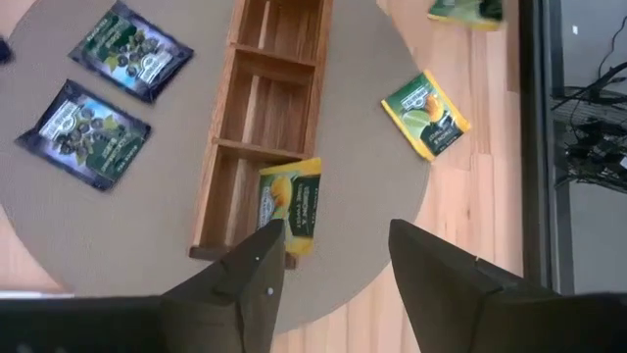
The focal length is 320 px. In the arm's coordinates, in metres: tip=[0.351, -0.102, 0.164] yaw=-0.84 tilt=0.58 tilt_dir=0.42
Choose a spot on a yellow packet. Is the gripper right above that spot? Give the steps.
Yellow packet: at (291, 204)
Going straight down, the gripper lands at: (295, 234)
Gap right in the picture ≈ -0.002 m
Gap up in the picture ≈ 0.022 m
Picture right, in the arm's axes = (cos(yaw), sin(yaw)) = (cos(-0.84), sin(-0.84)) = (0.667, -0.745)
Picture up, in the arm's axes = (-sin(yaw), cos(yaw)) = (0.745, 0.667)
Move = gap right × picture right + gap up × picture up = -0.002 × (0.667, -0.745) + 0.022 × (0.745, 0.667) = (0.015, 0.016) m
New position = tip + move = (0.351, -0.102) + (0.015, 0.016) = (0.366, -0.086) m
Distance to move = √(0.015² + 0.016²) = 0.022 m
Lined up (within 0.02 m)? 0.022 ≥ 0.02, so no
